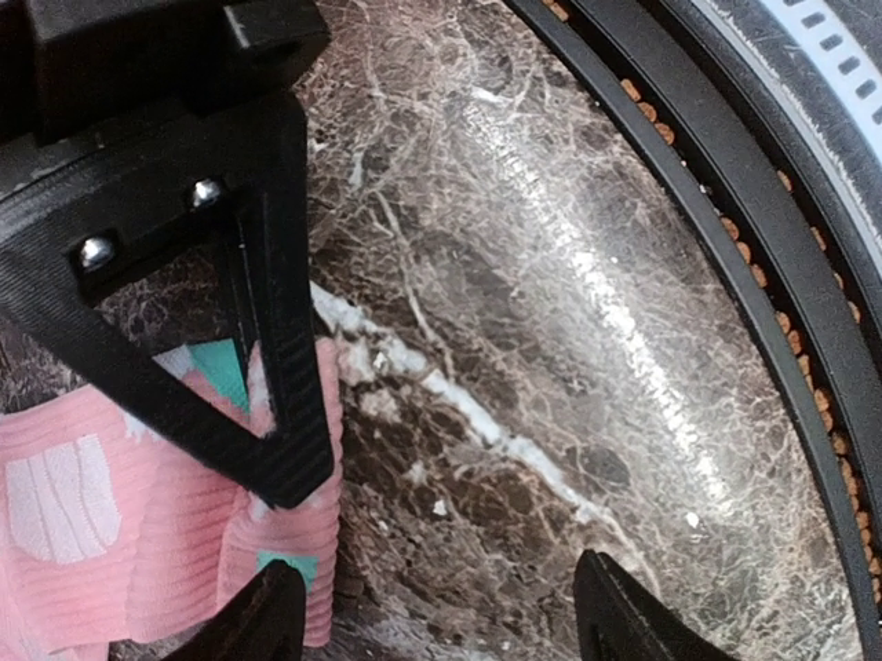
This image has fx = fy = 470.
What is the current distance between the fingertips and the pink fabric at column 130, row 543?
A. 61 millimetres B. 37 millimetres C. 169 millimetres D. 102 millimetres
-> D
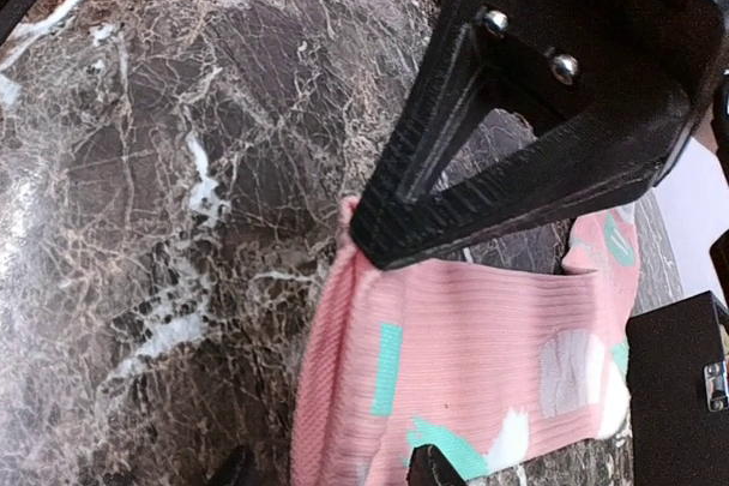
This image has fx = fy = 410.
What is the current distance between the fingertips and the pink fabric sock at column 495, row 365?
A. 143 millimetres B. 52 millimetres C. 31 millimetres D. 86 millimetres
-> D
